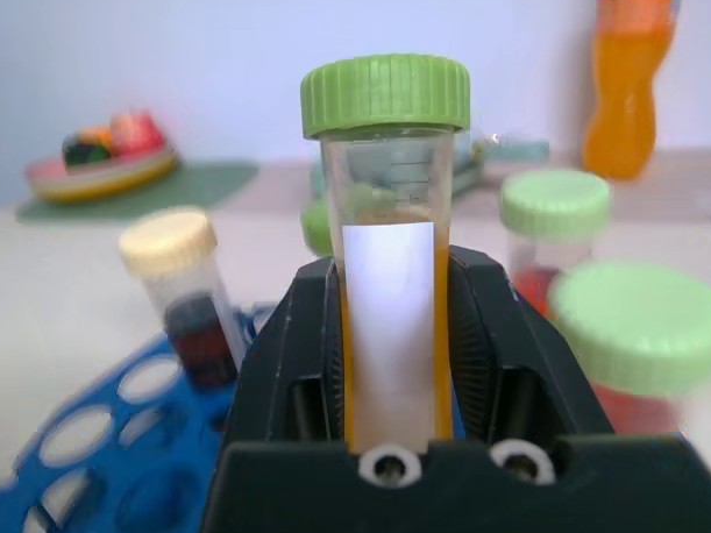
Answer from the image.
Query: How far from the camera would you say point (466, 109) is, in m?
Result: 0.089 metres.
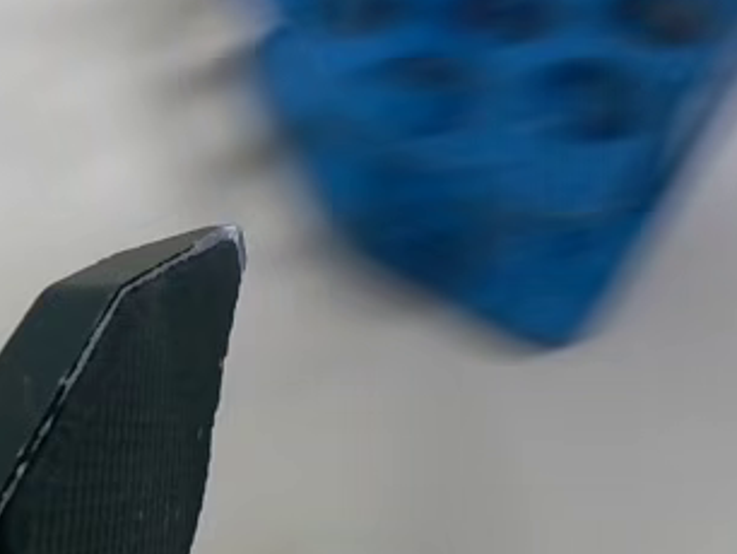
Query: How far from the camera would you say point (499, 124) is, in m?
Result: 0.198 metres.
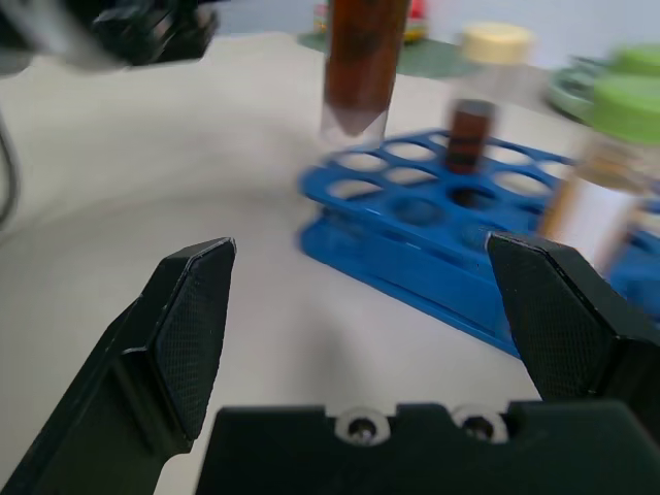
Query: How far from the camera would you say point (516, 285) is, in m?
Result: 0.091 metres.
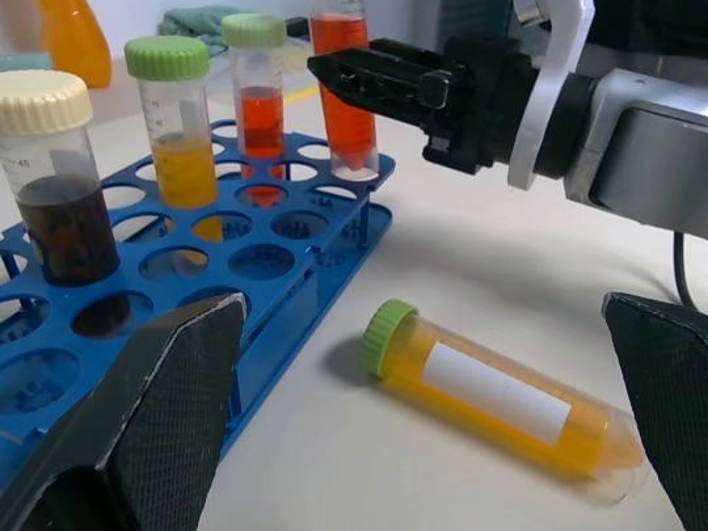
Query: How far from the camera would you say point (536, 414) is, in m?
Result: 0.193 metres.
